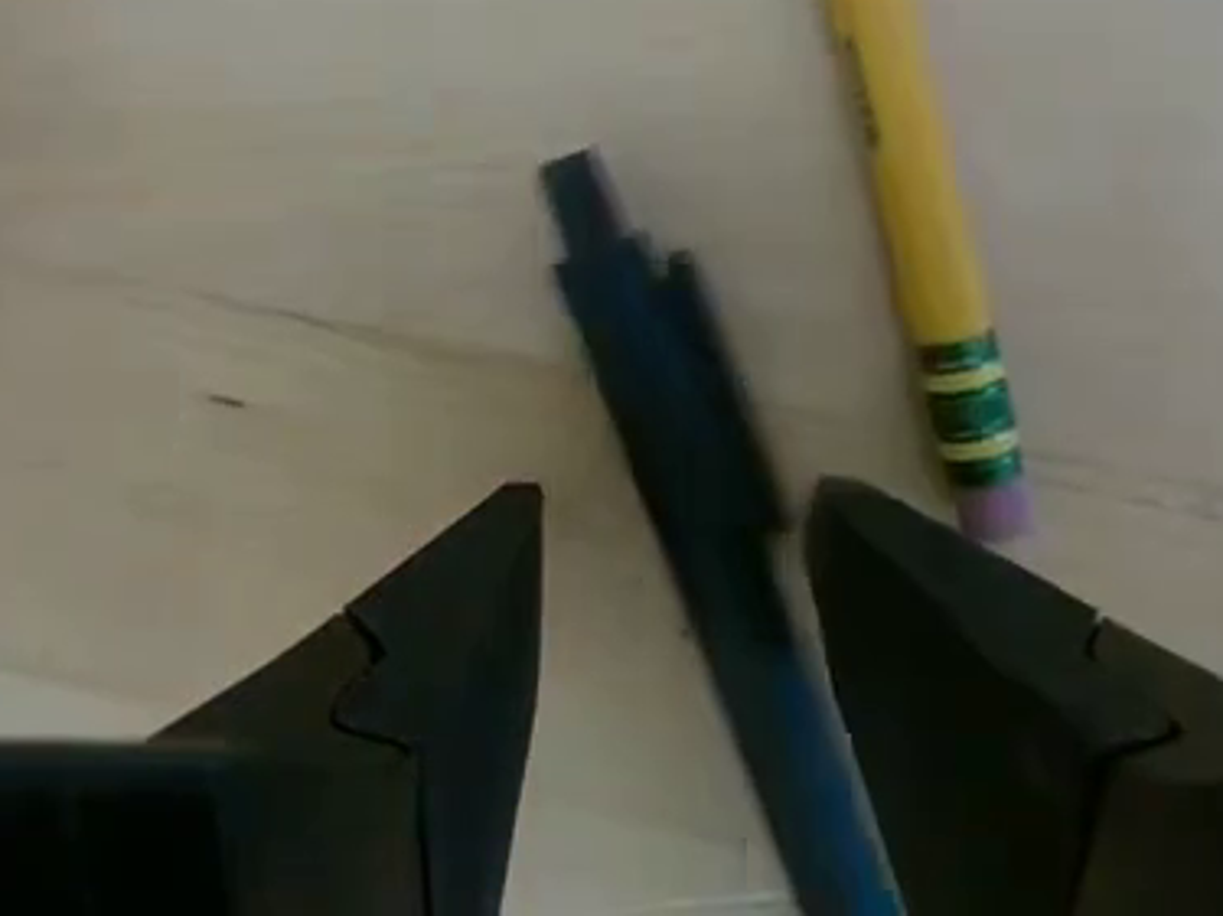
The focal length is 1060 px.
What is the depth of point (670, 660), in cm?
11.8
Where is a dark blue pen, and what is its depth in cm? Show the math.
Pixel: (660, 379)
Opposite edges: (670, 559), (782, 516)
Apparent size = sqrt((782 - 670)^2 + (559 - 516)^2) = 120 px
Physical size: about 1.3 cm
Distance from the camera = focal length * physical size / apparent size = 1060 * 1.3 / 120 = 11.5 cm
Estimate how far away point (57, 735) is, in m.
0.130
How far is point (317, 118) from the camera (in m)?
0.114
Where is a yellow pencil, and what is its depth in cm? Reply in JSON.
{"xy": [882, 102], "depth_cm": 10.6}
